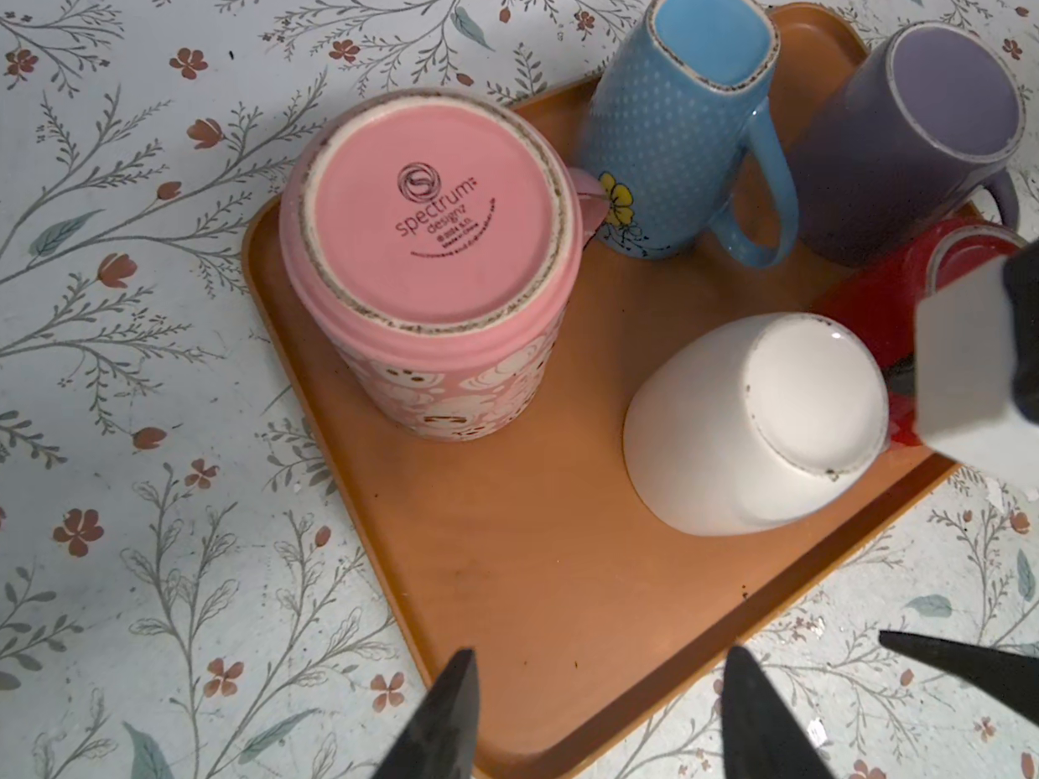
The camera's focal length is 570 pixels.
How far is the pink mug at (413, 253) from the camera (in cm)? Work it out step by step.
True size ≈ 8.1 cm
Opposite edges: (282, 205), (565, 309)
Size in the image = √((565 - 282)² + (309 - 205)²) = 302 px
Distance from the camera = focal length × true size / size in the image = 570 × 8.1 / 302 = 15.3 cm
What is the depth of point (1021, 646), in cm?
28.9
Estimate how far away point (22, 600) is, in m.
0.214
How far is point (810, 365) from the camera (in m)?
0.188
